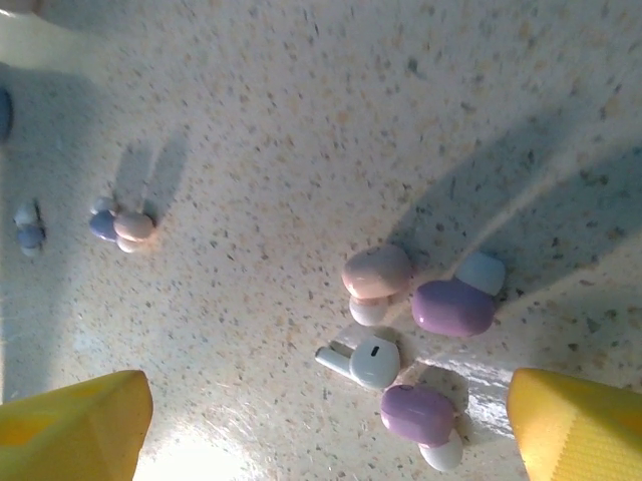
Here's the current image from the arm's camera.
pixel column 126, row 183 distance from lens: 0.22 meters.
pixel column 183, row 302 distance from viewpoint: 0.20 meters.
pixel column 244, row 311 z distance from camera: 0.17 meters.
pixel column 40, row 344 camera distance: 0.33 meters.
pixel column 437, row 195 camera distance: 0.11 meters.
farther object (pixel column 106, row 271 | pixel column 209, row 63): Pixel column 106, row 271.
